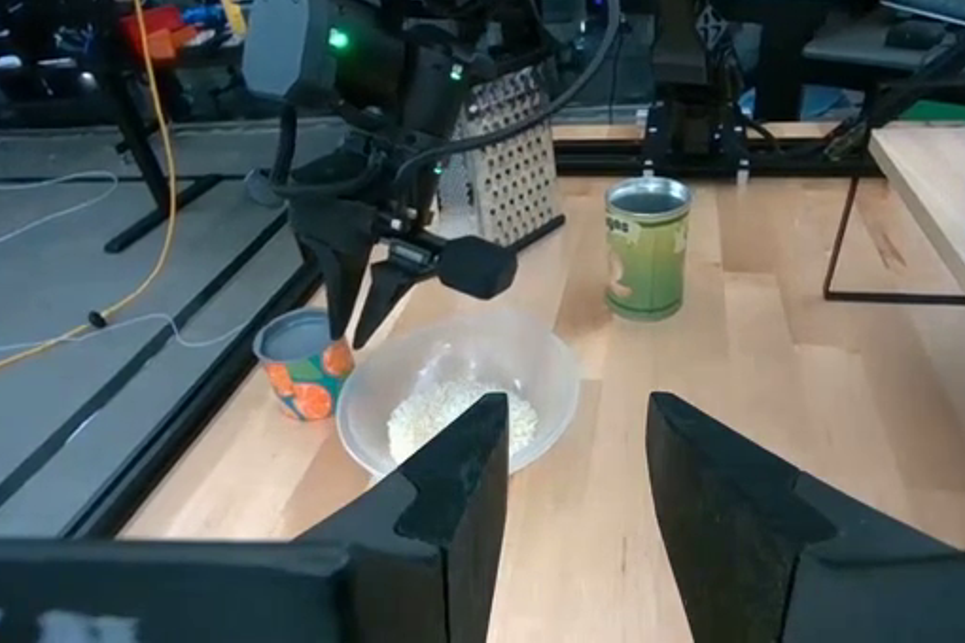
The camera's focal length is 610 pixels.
**fingertips—the can distance in mm? Just the number.**
379

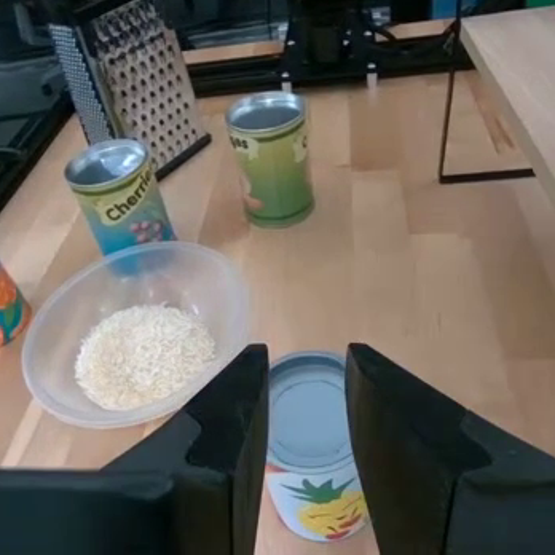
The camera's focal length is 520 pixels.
**fingertips—the pineapple can near (303,461) distance in mm? Just the number.**
134

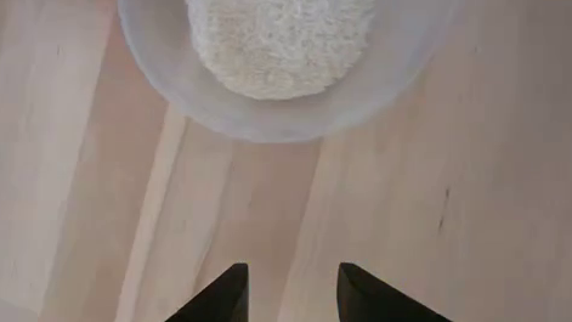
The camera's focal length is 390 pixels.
**fingertips—the bowl near (282,54) distance in mm? Just the number.**
148

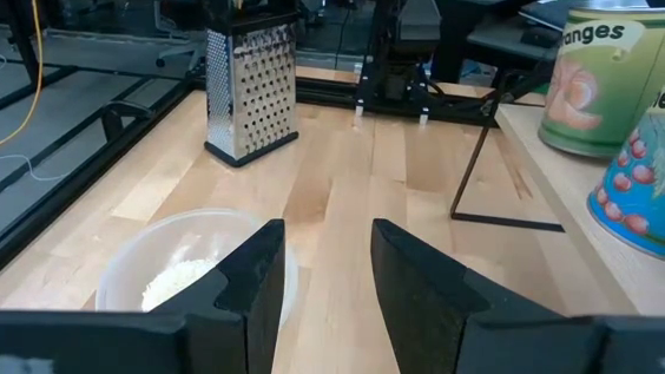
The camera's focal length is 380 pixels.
**fingertips—the green can distance in mm? Just the number.**
257

